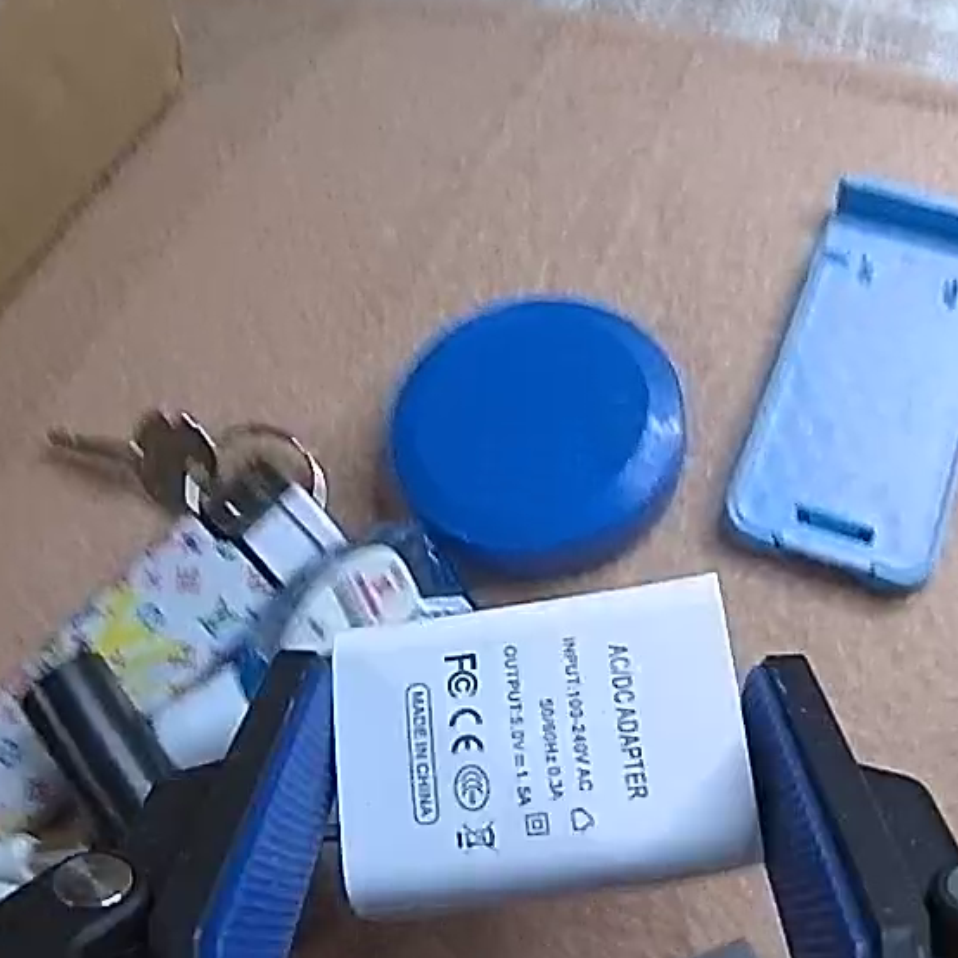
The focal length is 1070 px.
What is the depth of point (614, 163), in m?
0.221
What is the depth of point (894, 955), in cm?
6.9
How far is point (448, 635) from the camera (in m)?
0.118
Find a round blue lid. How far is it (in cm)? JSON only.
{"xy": [535, 440], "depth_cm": 17.3}
